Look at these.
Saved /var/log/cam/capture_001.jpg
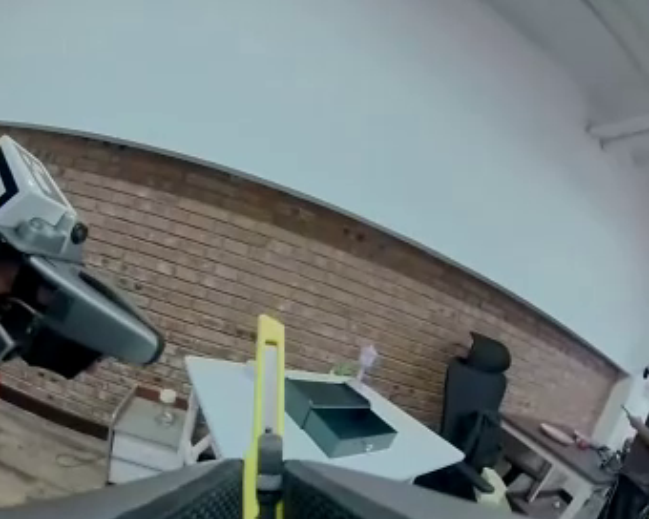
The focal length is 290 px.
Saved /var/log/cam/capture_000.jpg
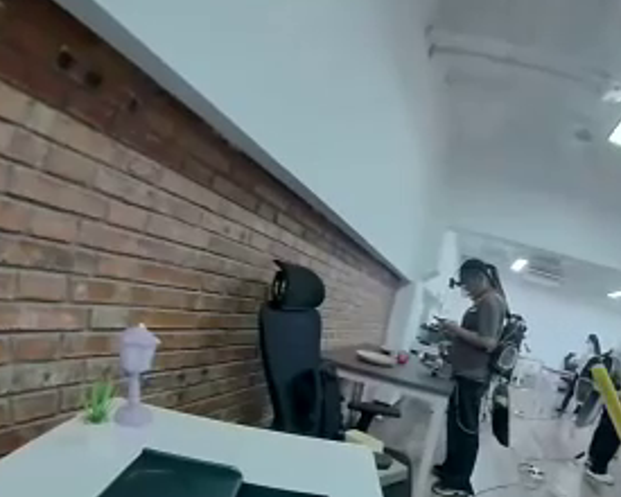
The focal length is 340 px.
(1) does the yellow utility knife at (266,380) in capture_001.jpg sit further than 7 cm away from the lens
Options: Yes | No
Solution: Yes
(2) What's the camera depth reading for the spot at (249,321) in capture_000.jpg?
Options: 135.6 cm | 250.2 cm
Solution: 135.6 cm
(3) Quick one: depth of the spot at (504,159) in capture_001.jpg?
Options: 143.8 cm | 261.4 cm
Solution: 143.8 cm
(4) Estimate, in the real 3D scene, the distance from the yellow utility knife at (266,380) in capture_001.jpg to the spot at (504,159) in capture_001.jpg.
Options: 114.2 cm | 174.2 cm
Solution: 174.2 cm
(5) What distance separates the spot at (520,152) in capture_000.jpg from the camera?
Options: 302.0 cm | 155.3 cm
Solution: 302.0 cm
